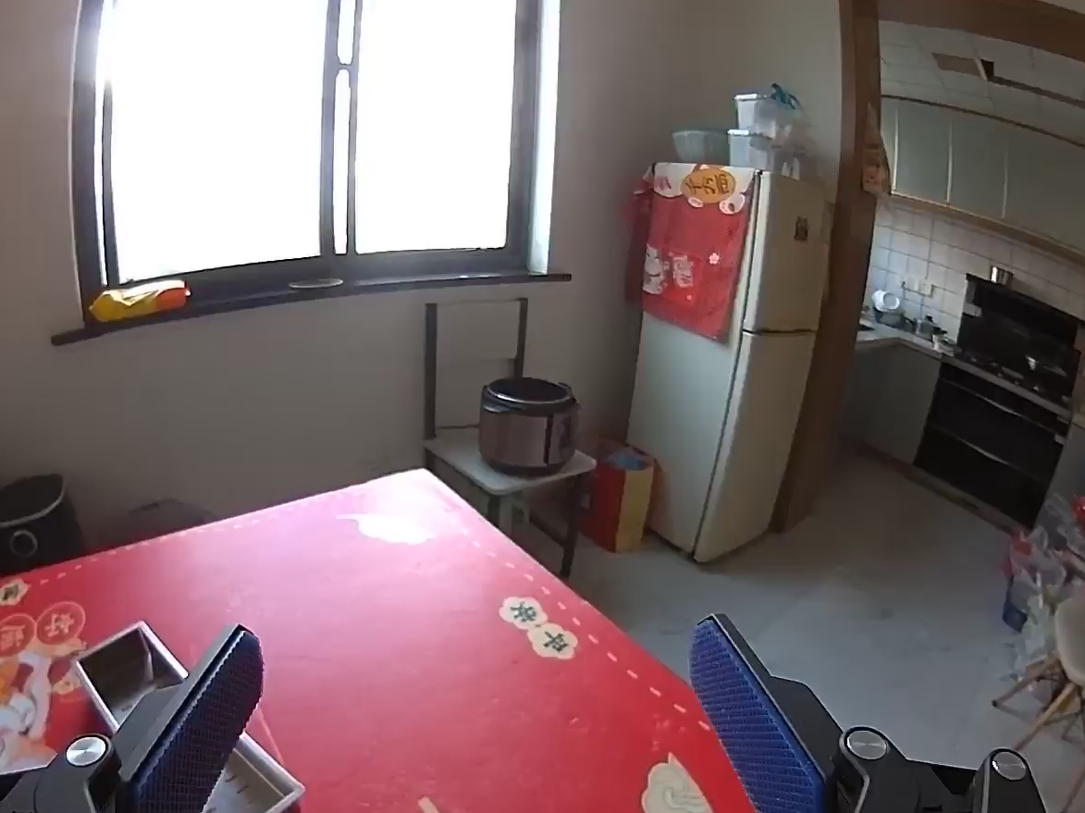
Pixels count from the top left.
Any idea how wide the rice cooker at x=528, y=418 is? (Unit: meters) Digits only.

0.266

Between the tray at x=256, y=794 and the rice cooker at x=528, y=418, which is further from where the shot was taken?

rice cooker

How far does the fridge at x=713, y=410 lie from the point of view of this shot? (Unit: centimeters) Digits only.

173.7

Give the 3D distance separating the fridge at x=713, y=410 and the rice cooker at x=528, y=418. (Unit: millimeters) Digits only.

694

